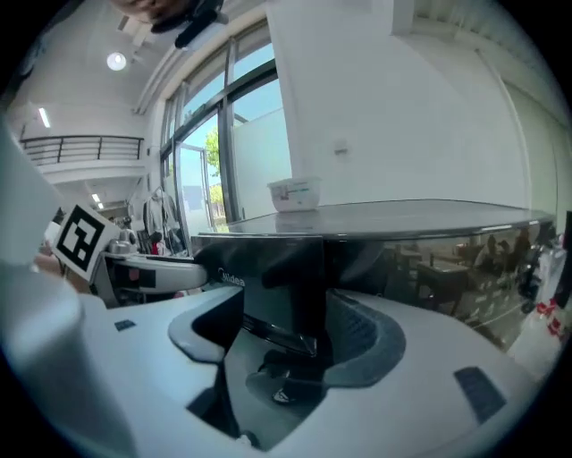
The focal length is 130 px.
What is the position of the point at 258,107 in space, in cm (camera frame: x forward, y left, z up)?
(138.1, 33.3, 147.1)

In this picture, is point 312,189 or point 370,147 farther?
point 370,147

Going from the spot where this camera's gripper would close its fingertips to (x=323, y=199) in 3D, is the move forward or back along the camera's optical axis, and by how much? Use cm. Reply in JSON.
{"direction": "forward", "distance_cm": 82.2}

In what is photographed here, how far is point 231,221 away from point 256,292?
1.65m

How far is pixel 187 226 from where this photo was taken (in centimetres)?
238.6

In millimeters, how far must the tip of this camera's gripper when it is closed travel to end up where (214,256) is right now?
69

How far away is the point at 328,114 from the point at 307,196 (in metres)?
0.87

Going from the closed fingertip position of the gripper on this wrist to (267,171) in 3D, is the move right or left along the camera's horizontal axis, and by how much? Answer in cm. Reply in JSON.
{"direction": "left", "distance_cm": 17.9}

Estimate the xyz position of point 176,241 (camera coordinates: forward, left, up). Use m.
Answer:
(2.212, 2.126, -0.339)

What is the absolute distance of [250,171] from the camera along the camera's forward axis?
1485 mm

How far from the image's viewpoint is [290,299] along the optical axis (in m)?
0.10

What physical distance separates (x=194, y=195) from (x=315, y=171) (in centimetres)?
270.9

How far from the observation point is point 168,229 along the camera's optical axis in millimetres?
2098

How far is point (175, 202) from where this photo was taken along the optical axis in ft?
7.43

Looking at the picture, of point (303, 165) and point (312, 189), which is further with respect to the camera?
point (303, 165)

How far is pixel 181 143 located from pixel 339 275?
346.7cm

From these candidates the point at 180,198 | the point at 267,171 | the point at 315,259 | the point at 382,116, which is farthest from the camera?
the point at 180,198

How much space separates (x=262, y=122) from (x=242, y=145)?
36.8 centimetres

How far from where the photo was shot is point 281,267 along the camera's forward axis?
0.322ft

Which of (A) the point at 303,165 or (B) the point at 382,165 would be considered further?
(A) the point at 303,165

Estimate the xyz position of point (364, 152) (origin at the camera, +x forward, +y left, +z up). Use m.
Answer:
(0.753, -0.521, 0.470)

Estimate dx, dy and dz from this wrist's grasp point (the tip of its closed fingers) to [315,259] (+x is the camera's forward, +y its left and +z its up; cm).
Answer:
(-1.8, -2.7, 2.8)

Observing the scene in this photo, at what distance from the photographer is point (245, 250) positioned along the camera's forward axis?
0.11 m

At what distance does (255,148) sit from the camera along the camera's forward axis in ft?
4.64

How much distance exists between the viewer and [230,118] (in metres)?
1.51

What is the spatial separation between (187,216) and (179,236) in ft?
1.46

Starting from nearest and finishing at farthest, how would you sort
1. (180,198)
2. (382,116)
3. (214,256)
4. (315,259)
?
(315,259) < (214,256) < (382,116) < (180,198)
